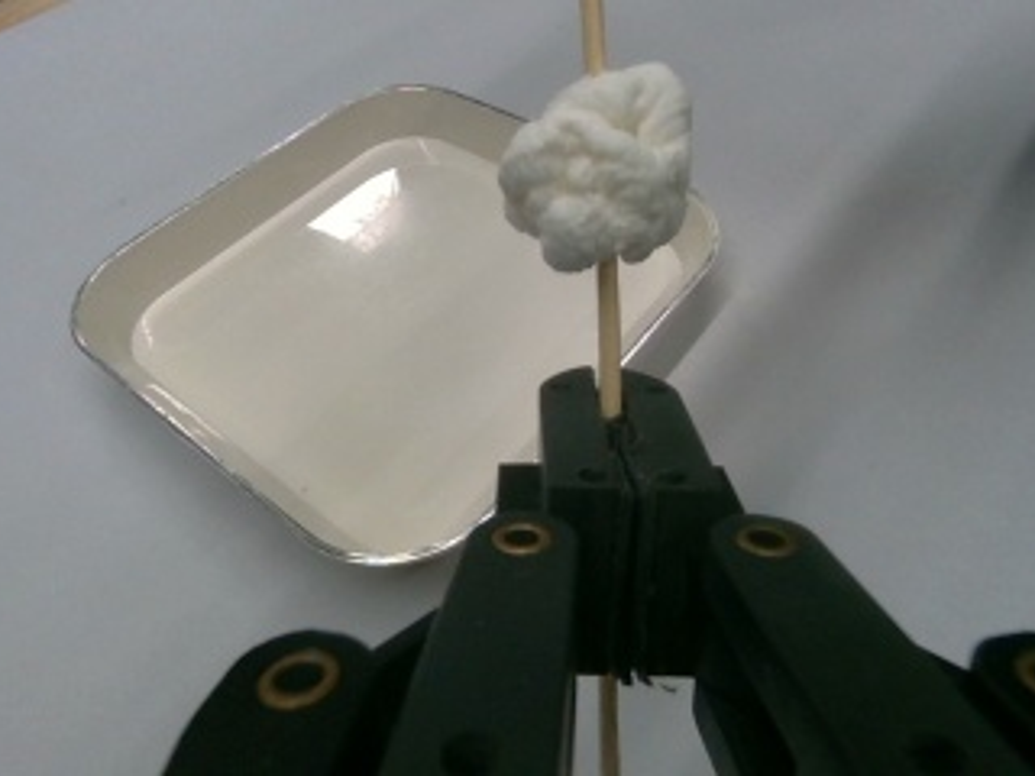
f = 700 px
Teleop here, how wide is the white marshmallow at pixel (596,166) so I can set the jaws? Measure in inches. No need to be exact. 1 in
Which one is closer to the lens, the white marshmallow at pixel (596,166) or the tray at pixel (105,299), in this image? the white marshmallow
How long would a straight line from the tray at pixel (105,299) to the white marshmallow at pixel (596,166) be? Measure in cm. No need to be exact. 18 cm
